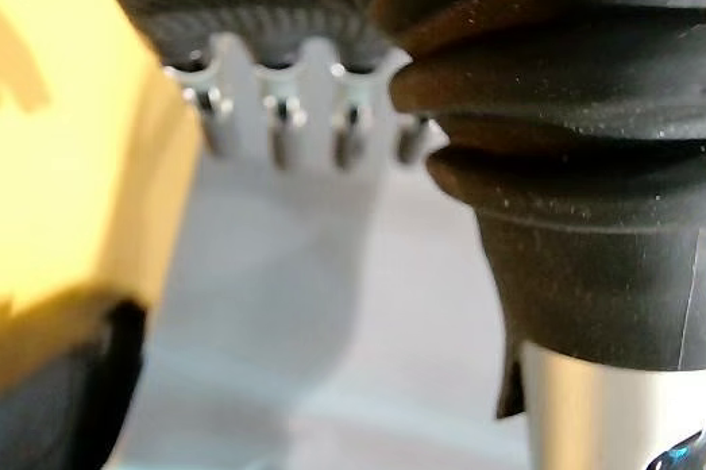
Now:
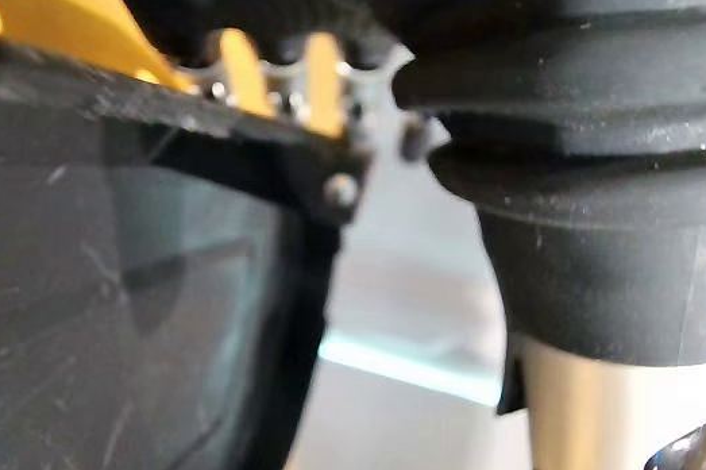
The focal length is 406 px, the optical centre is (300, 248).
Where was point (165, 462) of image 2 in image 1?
out of view
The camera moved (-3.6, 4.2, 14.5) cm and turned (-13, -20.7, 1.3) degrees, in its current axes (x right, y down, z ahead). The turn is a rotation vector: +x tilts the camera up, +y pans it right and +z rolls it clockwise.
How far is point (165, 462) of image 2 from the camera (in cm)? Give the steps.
Same point in image 1: out of view, so can't triangulate
Estimated depth: about 13.9 cm
